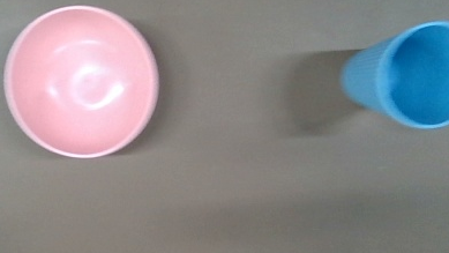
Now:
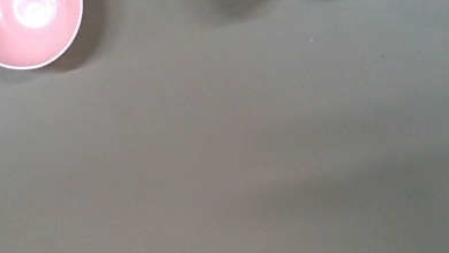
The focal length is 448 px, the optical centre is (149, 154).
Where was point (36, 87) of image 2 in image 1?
[76, 166]
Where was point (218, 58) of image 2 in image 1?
[281, 169]
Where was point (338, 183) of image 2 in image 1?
out of view
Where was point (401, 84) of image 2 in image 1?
out of view
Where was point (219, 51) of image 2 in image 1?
[284, 162]
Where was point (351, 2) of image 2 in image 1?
[430, 136]
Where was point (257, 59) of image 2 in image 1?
[322, 177]
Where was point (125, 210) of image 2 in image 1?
out of view
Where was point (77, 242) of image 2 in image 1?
out of view
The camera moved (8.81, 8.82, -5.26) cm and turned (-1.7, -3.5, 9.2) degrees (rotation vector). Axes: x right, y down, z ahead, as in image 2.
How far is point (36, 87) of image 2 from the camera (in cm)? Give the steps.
Match in image 1: (76, 166)
Lens distortion: small
With the camera's turn undone = (76, 166) rotated by (1.7, 3.5, -9.2) degrees = (106, 162)
Shift in y = 162 - 87 = 75 px
Pixels from centre = 162 - 154 = 8 px
Depth = (focal length * move down - pixels from centre * move ahead) / shift = (448 * 8.82 - 8 * (-5.26)) / 75 = (3951.36 - (-42.08)) / 75 = 3993.44 / 75 = 53.2 cm
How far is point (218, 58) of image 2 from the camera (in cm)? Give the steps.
Match in image 1: (281, 169)
Lens distortion: small
With the camera's turn undone = (281, 169) rotated by (1.7, 3.5, -9.2) degrees = (311, 132)
Shift in x = 311 - 218 = 93 px
Pixels from centre = 311 - 149 = 162 px
Depth = (focal length * move right - pixels from centre * move ahead) / shift = (448 * 8.81 - 162 * (-5.26)) / 93 = (3946.88 - (-852.12)) / 93 = 4799 / 93 = 51.6 cm
